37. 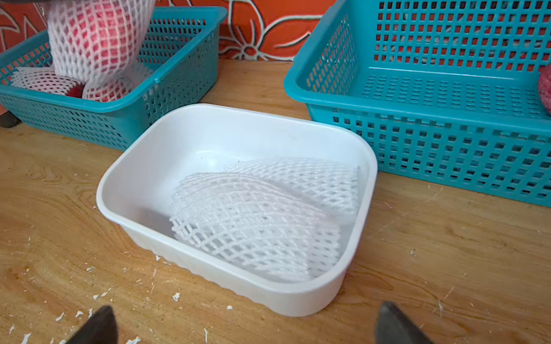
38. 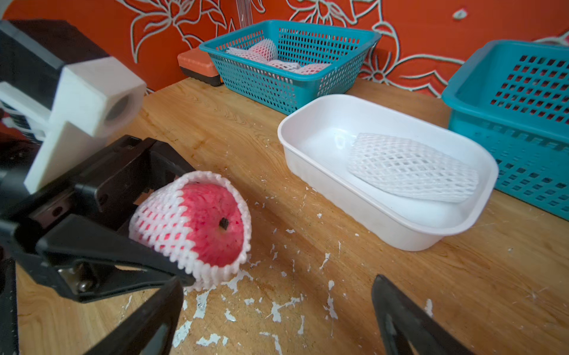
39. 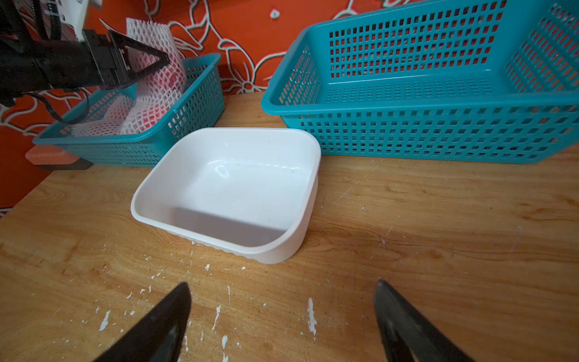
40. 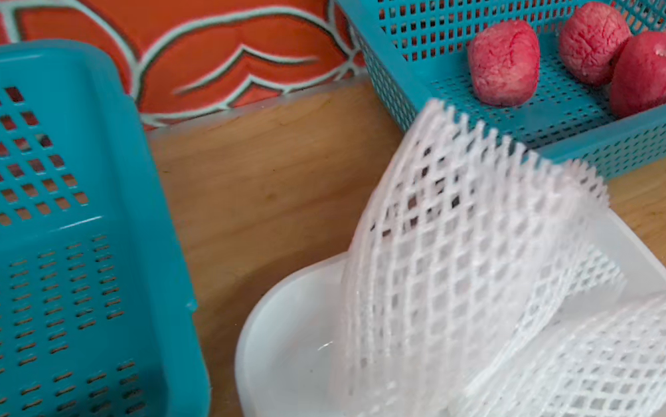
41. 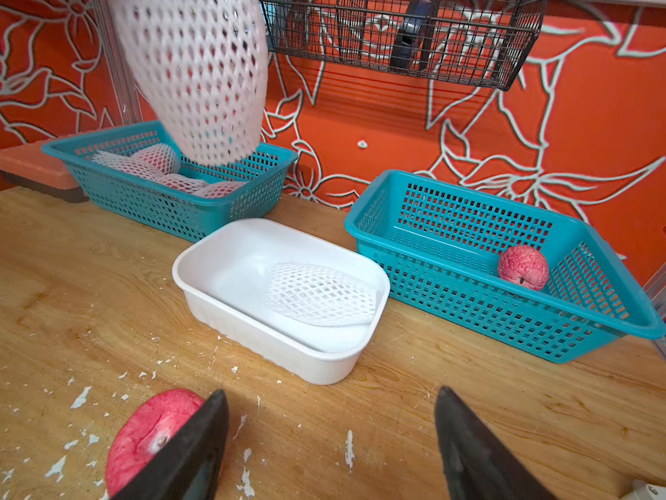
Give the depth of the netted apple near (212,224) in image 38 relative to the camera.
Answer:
roughly 13.9 centimeters
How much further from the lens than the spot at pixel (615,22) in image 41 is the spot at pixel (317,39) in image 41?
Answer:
roughly 13.3 centimeters
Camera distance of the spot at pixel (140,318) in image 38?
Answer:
roughly 6.9 centimeters
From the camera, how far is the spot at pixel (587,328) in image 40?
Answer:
roughly 20.2 centimeters
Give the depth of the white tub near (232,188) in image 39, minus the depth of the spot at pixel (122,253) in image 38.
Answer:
22.2 centimeters
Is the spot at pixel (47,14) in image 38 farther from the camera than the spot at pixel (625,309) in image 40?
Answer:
yes
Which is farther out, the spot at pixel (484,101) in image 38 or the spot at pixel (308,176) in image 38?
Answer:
the spot at pixel (484,101) in image 38
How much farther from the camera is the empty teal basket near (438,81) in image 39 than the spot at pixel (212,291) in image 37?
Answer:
6.5 centimeters
